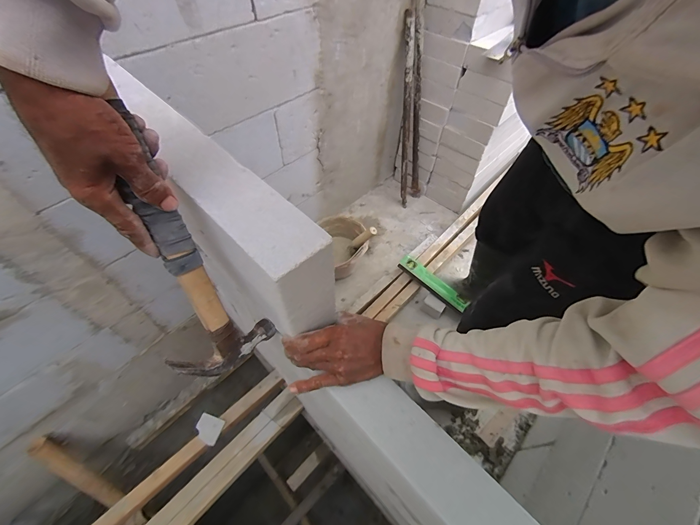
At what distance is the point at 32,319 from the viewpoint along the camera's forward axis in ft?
2.423

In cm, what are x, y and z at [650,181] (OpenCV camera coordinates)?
(16.5, -4.4, 16.8)

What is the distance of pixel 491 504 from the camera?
0.361 metres

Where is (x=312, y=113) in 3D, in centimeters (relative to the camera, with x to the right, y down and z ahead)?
(-12.2, -48.5, 100.3)

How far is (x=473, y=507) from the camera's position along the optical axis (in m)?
0.358

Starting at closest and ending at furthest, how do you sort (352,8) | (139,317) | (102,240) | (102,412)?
(102,240) < (352,8) < (139,317) < (102,412)

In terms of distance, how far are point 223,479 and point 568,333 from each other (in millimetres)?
926

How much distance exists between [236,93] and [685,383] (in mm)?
920

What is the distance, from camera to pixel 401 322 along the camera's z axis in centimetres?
116.0

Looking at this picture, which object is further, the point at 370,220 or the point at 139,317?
the point at 370,220

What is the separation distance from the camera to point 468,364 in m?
0.333

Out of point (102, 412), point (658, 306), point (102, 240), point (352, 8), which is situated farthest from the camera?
point (102, 412)

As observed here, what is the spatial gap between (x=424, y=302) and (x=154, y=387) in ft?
3.691

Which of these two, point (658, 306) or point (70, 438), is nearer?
point (658, 306)

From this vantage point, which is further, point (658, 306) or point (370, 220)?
point (370, 220)

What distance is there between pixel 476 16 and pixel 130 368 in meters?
1.686

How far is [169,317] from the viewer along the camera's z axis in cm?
106.1

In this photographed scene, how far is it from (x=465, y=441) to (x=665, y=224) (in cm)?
97.0

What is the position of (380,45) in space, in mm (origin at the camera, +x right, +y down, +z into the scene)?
(105, -734, 1041)

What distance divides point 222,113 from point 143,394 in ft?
3.621

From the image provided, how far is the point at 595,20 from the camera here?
6.12 inches

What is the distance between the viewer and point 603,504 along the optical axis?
1.585ft

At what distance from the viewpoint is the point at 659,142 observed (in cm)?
17.1
